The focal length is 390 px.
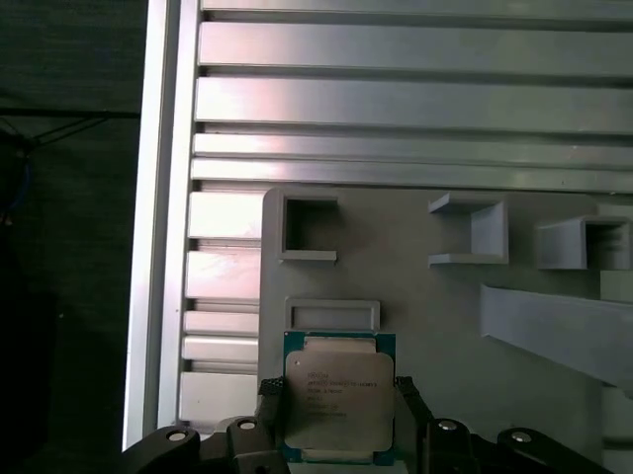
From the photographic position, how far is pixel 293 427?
151mm

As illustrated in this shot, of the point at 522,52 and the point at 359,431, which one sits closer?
the point at 359,431

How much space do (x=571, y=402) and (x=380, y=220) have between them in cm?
16.6

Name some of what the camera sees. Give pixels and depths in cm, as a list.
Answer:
- grey holder tray (415, 296): 25.0 cm
- cpu (338, 393): 15.1 cm

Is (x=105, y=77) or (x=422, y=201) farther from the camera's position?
(x=105, y=77)

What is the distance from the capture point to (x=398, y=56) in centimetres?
26.6

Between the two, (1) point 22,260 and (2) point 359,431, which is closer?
(2) point 359,431

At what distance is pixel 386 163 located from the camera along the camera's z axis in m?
0.263

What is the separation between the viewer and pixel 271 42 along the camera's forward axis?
26.9 cm

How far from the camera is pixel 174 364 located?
0.257 metres

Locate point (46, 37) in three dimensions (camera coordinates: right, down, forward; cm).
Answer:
(-80.9, -61.8, 117.4)

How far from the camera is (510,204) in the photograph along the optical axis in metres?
0.253

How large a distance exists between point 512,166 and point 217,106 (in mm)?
204

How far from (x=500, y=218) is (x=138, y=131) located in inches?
45.73

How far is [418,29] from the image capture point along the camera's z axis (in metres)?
0.268

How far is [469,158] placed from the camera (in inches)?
10.32

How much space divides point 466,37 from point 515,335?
19.9 centimetres

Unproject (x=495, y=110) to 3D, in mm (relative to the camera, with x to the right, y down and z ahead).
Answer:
(122, -89, 263)
